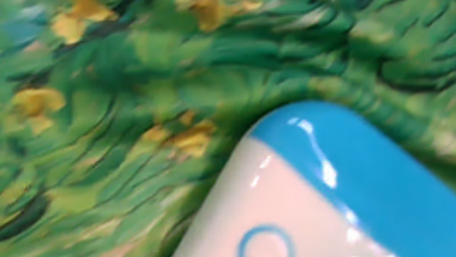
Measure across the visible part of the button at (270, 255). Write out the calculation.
Physical size ≈ 2.5 cm
Edges: (239, 255), (292, 255)
Size in pixels = 292 − 239 = 53 px
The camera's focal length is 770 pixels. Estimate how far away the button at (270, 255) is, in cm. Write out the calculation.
Depth = focal length × physical size ÷ size in pixels = 770 × 2.5 ÷ 53 = 36.3 cm
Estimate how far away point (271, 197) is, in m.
0.351
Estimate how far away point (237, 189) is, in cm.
35.2
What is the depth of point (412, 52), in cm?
40.5
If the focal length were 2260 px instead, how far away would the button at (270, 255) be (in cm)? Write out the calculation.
Depth = focal length × physical size ÷ size in pixels = 2260 × 2.5 ÷ 53 = 106.6 cm
